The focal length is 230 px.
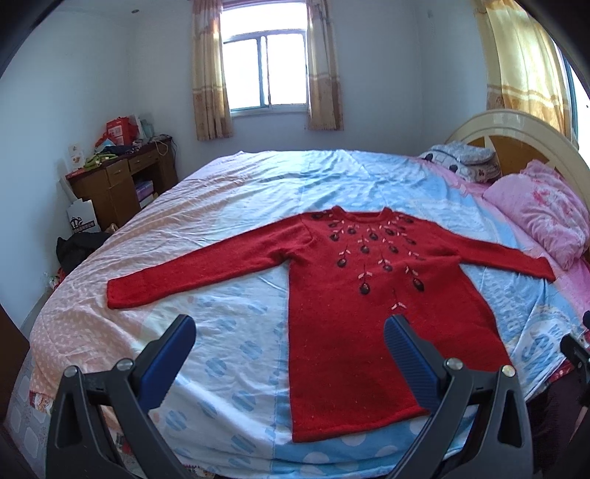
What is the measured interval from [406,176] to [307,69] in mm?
1642

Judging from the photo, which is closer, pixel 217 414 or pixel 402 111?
pixel 217 414

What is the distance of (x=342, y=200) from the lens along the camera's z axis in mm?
665

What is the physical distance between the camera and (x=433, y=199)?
677mm

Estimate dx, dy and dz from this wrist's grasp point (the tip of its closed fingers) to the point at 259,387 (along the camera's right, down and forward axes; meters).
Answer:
(-0.034, 0.129, 0.107)

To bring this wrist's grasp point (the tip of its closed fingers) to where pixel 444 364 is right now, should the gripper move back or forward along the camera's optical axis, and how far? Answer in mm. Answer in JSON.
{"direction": "back", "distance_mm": 69}

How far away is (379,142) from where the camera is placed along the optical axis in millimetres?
2004

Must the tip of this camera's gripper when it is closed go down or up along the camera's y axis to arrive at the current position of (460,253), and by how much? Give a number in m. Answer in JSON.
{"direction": "up", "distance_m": 0.032}

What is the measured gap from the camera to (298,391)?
0.23 meters

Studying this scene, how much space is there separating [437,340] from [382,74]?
2477 millimetres

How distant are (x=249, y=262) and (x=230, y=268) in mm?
37

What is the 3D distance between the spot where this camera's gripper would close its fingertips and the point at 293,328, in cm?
18.0

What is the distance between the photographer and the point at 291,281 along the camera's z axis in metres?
0.37

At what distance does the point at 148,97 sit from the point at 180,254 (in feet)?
8.58

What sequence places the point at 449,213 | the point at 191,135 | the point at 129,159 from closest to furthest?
1. the point at 449,213
2. the point at 129,159
3. the point at 191,135

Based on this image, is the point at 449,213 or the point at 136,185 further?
the point at 136,185

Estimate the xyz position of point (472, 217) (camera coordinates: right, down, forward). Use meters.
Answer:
(0.612, -0.113, 0.560)

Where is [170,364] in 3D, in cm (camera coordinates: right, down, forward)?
(-4.9, 4.8, 7.8)

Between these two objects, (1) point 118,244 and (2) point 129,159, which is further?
(2) point 129,159

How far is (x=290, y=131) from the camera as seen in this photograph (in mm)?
2055

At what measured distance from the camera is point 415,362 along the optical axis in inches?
2.80

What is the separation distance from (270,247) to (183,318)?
0.37 metres

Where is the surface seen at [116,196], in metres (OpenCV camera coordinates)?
(-1.348, -0.440, 1.368)

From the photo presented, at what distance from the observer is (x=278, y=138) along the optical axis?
2.10m

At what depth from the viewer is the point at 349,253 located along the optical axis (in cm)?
43.0

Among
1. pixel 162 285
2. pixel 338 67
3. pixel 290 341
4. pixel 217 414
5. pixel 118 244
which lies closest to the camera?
pixel 217 414

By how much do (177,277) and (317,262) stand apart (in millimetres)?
261
